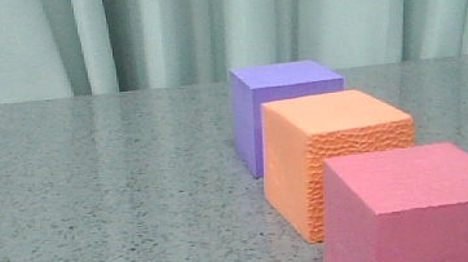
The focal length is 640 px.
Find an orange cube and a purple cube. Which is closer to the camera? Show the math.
Orange cube: at (309, 129), depth ≈ 31.2 cm
Purple cube: at (278, 81), depth ≈ 40.3 cm
Comparison: 31.2 < 40.3
Closer: orange cube
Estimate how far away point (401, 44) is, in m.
0.692
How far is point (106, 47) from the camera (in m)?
0.617
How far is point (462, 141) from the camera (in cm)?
45.9
